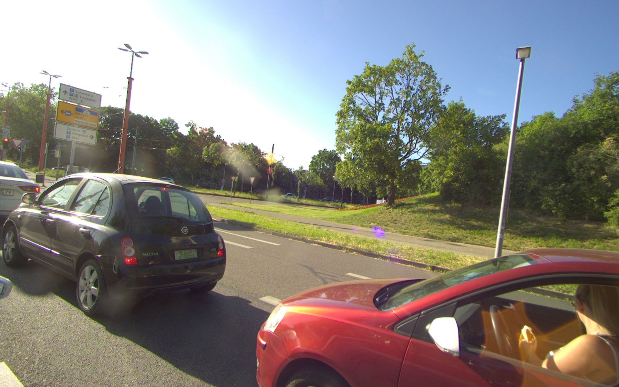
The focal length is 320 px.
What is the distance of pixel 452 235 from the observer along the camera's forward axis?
16614mm

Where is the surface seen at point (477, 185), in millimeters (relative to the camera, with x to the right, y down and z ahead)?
(10422, -984, 19939)

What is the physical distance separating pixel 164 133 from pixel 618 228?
74.7 meters

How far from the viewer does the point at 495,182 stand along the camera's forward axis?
19581mm

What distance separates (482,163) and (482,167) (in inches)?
15.0

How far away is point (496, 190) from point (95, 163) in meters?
72.4

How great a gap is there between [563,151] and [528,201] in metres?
4.35

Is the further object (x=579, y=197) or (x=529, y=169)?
(x=529, y=169)

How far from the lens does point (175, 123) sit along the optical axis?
7371 cm

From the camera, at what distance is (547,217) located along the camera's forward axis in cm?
1714

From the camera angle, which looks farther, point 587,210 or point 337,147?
point 337,147

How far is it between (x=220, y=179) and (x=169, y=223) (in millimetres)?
74987

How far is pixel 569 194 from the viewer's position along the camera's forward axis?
669 inches

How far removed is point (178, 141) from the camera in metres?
71.4

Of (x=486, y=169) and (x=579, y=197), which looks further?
(x=486, y=169)

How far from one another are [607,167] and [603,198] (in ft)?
5.26

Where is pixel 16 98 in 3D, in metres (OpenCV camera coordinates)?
(-61.91, -21.08, 67.03)

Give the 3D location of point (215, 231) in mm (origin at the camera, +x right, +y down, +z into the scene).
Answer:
(-1367, 406, 4555)

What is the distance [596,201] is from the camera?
15821 mm

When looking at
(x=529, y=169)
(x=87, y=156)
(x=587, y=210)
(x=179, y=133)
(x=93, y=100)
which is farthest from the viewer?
(x=179, y=133)

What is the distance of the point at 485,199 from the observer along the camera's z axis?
19823 millimetres

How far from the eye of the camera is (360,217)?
24137 millimetres

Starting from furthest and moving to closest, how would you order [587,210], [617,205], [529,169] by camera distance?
[529,169]
[587,210]
[617,205]
